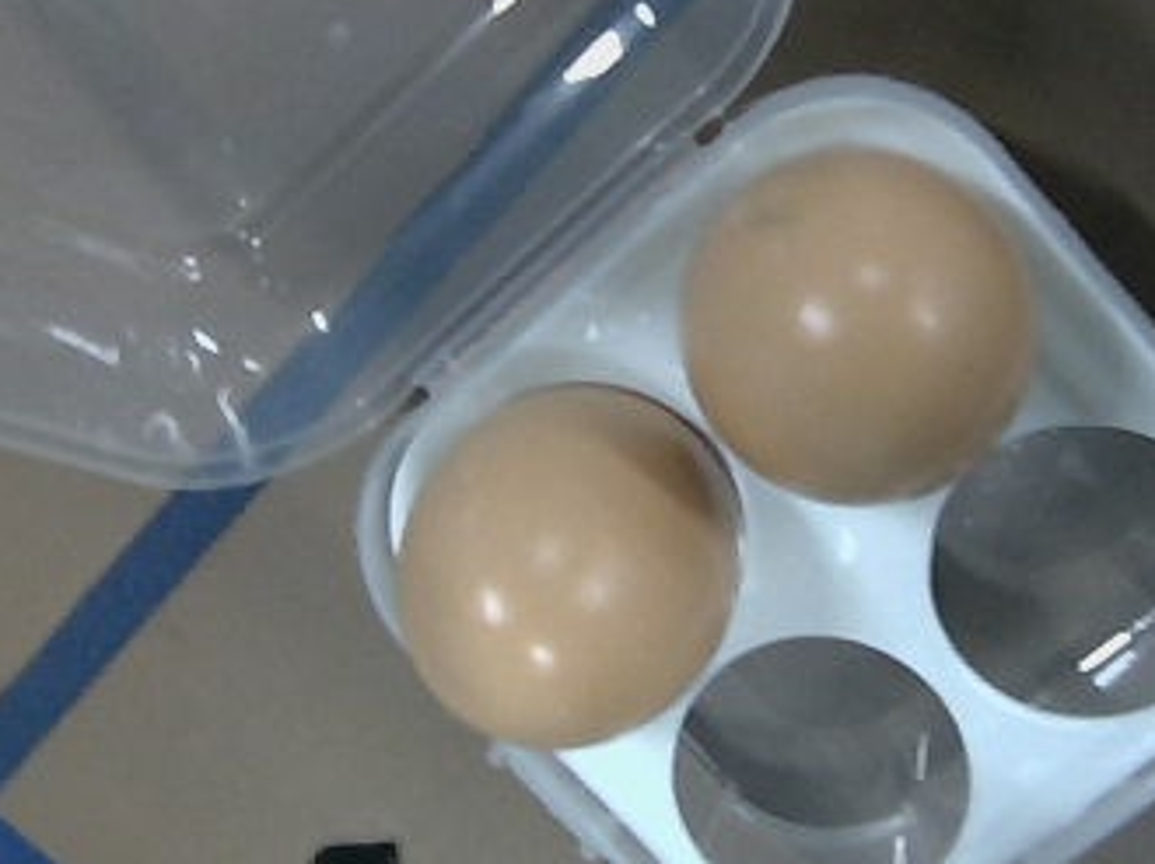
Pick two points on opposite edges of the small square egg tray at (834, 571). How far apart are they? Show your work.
Real span ≈ 10.4 cm
Edges: (578, 252), (1086, 849)
Span in pixels = √((1086 - 578)² + (849 - 252)²) = 784 px
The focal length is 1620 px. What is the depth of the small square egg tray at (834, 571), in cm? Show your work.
Distance = focal length × real span / span in pixels = 1620 × 10.4 / 784 = 21.5 cm
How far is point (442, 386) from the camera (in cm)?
21.2
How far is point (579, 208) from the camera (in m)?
0.212
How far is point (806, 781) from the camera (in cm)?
25.3
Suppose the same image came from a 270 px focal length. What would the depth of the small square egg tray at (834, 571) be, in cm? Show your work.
Distance = focal length × real span / span in pixels = 270 × 10.4 / 784 = 3.6 cm
